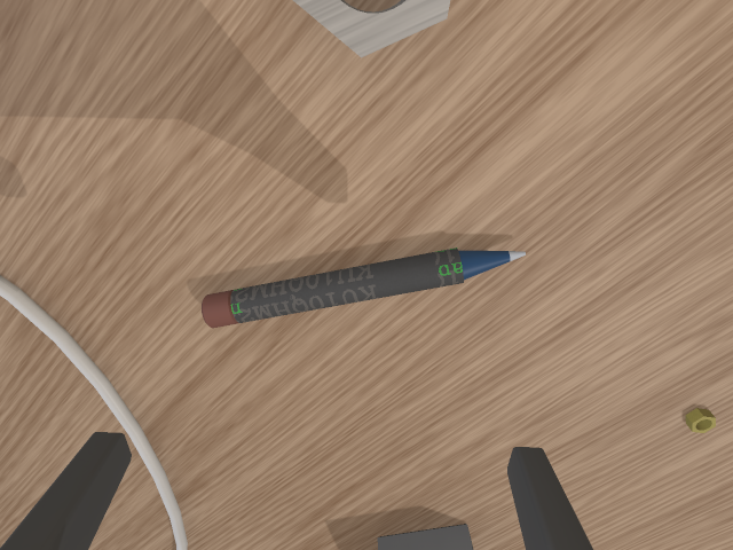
distance from camera to the surface at <187, 238>?
1) 6.9 centimetres
2) 16.4 centimetres
3) 10.7 centimetres
-> 2
Estimate the camera's range to the nut at <700, 421>.
1) 34.2 centimetres
2) 20.2 centimetres
-> 2
How far are the surface at <391, 285> and the nut at <700, 421> from each other?
1) 6.0 centimetres
2) 24.7 centimetres
3) 15.4 centimetres
4) 9.6 centimetres
-> 3
What distance separates the marker at <349, 285> from the camera?
1) 4.4 centimetres
2) 8.4 centimetres
3) 16.0 centimetres
-> 3
Where along the depth axis is the surface at <504, 457>, counting from the camera?
1) 98.1 centimetres
2) 59.7 centimetres
3) 36.4 centimetres
4) 22.2 centimetres
-> 4
Which one is more distant from the lens: the surface at <146, 518> or the surface at <706, 295>?
1) the surface at <706, 295>
2) the surface at <146, 518>
-> 2
